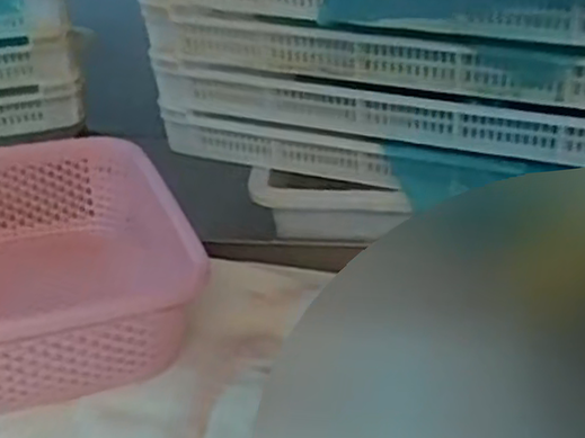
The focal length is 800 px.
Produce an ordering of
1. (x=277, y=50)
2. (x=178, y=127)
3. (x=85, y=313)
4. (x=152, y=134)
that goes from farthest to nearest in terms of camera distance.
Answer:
(x=152, y=134), (x=178, y=127), (x=277, y=50), (x=85, y=313)

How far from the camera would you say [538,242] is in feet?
4.346

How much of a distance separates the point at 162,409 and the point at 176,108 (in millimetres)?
370

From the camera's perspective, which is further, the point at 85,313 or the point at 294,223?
the point at 294,223

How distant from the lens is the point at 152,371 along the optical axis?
658mm

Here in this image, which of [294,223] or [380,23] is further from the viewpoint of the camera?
[294,223]

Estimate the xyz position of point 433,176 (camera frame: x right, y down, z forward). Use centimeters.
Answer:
(14.1, -4.3, 80.2)

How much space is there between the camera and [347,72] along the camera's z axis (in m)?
0.788

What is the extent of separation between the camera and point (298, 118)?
843 millimetres

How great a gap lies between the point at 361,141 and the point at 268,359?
25.4cm

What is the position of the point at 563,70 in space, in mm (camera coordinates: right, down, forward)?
(238, -131, 699)

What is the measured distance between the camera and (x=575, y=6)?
664mm

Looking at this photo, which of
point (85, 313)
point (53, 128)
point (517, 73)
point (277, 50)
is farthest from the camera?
point (53, 128)

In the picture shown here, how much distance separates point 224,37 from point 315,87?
0.106 m

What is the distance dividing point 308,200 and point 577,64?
11.93 inches

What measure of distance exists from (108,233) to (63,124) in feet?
0.690

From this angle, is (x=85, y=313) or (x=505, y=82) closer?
(x=85, y=313)

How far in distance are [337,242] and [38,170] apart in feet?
1.073

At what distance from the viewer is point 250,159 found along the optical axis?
904 millimetres

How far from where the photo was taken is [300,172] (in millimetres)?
885

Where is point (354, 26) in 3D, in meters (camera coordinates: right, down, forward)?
(0.057, -0.178, 0.738)

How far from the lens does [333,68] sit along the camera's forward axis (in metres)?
0.788

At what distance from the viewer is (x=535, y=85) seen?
71.5 centimetres
